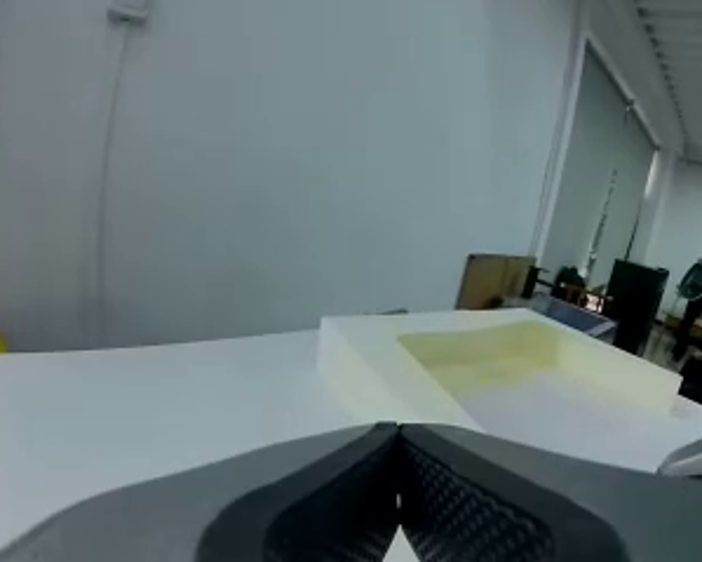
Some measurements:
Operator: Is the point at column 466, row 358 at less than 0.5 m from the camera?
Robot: yes
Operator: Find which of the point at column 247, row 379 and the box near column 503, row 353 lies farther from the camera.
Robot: box near column 503, row 353
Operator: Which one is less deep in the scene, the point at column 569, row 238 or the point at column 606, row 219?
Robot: point at column 569, row 238
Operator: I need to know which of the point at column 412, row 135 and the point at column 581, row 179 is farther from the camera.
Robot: point at column 581, row 179
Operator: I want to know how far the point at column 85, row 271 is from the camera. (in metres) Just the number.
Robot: 0.730
